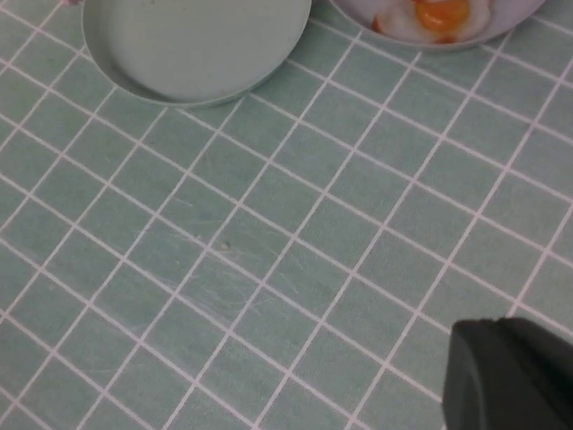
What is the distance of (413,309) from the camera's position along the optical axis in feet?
1.410

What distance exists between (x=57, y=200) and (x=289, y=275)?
7.48 inches

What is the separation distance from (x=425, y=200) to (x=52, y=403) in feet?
0.958

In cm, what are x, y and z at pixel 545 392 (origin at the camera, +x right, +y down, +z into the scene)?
(3.5, 2.4, 9.0)

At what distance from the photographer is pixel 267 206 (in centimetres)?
46.5

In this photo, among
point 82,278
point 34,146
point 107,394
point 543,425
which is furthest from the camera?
point 34,146

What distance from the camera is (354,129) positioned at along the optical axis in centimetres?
48.1

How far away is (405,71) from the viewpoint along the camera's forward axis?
1.624ft

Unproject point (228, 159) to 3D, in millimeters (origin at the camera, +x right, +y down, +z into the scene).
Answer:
(-44, -42, 482)

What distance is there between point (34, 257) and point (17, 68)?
0.174m

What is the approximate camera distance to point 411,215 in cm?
45.3

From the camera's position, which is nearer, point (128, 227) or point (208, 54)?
point (128, 227)

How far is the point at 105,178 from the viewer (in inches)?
19.09

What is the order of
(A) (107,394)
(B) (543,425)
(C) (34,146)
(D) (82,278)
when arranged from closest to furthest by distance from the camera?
(B) (543,425) < (A) (107,394) < (D) (82,278) < (C) (34,146)

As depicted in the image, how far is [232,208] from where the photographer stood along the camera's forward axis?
0.467 meters

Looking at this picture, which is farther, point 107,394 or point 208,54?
point 208,54

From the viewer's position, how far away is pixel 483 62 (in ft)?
1.614

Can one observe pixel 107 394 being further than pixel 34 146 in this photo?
No

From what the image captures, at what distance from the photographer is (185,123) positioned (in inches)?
19.55

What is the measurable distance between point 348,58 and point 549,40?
0.146m

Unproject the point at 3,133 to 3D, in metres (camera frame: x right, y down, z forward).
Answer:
(-0.230, -0.067, 0.508)

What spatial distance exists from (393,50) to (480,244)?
0.166 metres

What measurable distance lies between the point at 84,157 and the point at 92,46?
9.2cm
